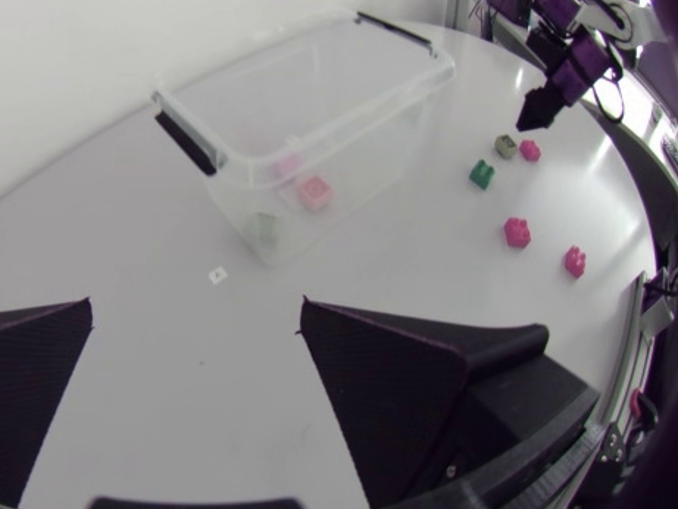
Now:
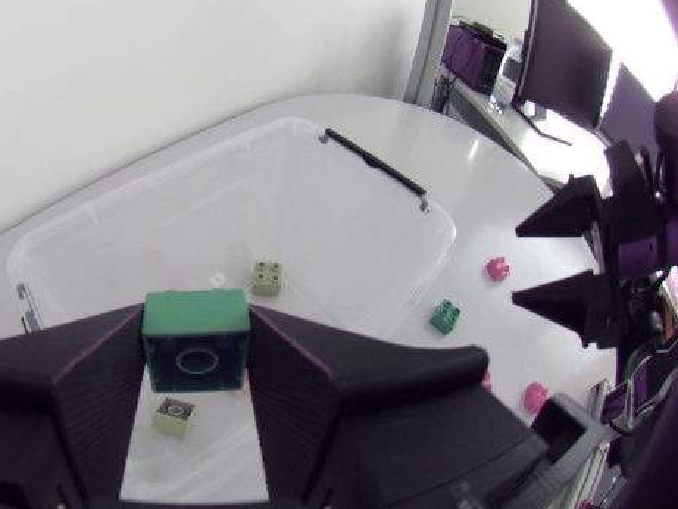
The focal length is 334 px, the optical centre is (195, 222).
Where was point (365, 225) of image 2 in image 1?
[395, 77]
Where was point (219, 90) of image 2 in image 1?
[280, 15]
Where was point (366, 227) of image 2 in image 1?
[397, 78]
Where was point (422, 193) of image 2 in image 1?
[429, 42]
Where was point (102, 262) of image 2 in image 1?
[207, 97]
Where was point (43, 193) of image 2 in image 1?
[141, 97]
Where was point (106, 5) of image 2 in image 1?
out of view
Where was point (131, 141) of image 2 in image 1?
[211, 56]
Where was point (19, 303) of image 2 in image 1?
[155, 104]
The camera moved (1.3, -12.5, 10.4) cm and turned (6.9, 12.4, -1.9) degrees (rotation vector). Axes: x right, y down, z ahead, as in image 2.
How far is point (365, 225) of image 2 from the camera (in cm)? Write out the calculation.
Same point in image 1: (395, 77)
Lens distortion: too large to triangulate
Estimated depth ≈ 27.4 cm
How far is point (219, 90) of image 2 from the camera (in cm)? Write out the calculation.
Same point in image 1: (280, 15)
Lens distortion: too large to triangulate
Estimated depth ≈ 59.8 cm
